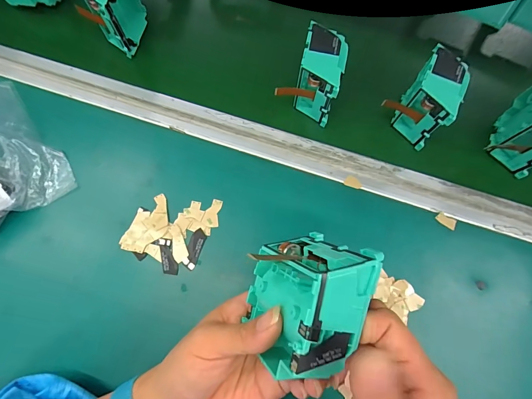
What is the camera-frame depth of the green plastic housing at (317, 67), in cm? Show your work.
Edge pixels: (331, 29), (311, 118)
Real size across the view ≈ 9.5 cm
Apparent size = √((331 - 311)² + (118 - 29)²) = 91 px
Focal length ≈ 320 px
Depth = focal length × real size / apparent size = 320 × 9.5 / 91 = 33.4 cm
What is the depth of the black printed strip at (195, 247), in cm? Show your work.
Edge pixels: (201, 229), (186, 267)
Real size across the view ≈ 4.1 cm
Apparent size = √((201 - 186)² + (267 - 229)²) = 41 px
Depth = focal length × real size / apparent size = 320 × 4.1 / 41 = 32.0 cm
